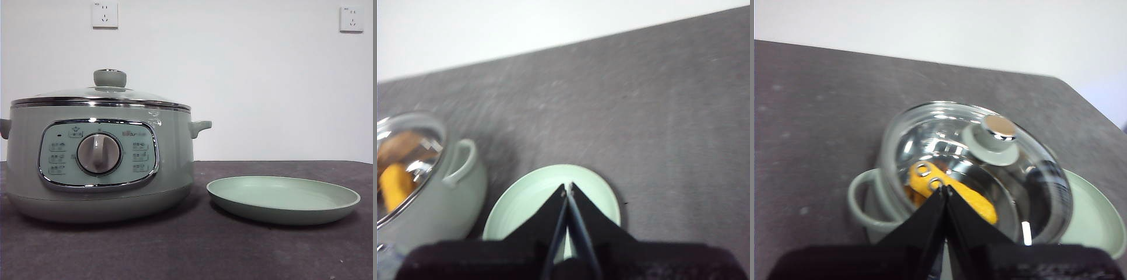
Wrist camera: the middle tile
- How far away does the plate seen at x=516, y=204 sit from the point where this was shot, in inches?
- 16.7 in
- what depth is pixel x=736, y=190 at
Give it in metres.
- 0.352 m
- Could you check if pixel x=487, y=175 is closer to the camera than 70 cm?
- yes
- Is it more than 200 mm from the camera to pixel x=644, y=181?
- yes
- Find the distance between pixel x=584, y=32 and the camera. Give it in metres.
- 0.741 m
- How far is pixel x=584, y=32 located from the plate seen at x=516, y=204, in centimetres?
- 53.0 cm
